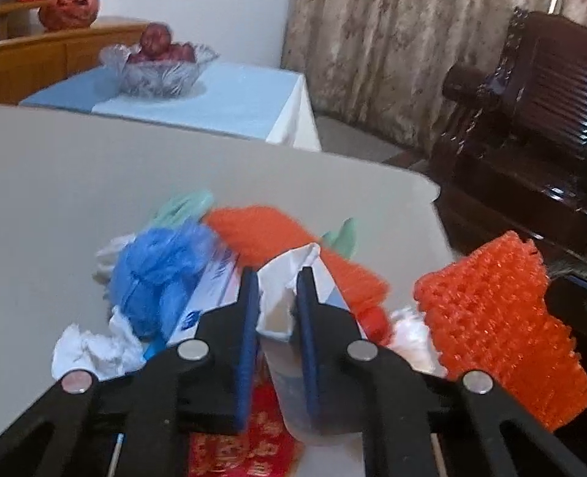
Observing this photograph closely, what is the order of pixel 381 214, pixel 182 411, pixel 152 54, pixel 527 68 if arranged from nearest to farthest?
pixel 182 411
pixel 381 214
pixel 152 54
pixel 527 68

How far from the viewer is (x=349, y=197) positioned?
0.483 meters

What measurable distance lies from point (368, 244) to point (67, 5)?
1.376 meters

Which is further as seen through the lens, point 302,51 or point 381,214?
point 302,51

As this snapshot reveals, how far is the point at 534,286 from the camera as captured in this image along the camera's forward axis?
153 millimetres

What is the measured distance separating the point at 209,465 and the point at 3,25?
4.586 ft

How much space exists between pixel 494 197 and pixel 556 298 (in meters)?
1.157

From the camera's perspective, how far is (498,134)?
151.2cm

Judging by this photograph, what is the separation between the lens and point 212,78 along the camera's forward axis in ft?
2.852

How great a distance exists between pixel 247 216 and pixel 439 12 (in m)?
2.021

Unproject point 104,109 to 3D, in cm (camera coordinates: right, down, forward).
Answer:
(-35.3, -23.2, 61.0)

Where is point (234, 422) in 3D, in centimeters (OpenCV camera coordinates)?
(-1.1, 3.7, 6.9)

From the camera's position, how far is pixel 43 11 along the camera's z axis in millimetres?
991

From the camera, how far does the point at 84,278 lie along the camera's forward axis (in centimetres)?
29.7

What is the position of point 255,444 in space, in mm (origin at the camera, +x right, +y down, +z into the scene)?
(-20, 117, 189)

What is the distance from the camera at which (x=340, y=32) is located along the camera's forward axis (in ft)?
6.892

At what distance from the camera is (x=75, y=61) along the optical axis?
1100mm

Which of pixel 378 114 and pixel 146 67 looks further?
pixel 378 114

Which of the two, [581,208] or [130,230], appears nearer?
[130,230]

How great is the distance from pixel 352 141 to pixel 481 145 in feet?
2.950

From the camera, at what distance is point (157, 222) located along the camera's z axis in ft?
1.160

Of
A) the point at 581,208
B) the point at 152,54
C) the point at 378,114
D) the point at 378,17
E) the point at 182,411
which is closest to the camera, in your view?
the point at 182,411

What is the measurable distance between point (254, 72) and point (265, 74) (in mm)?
30
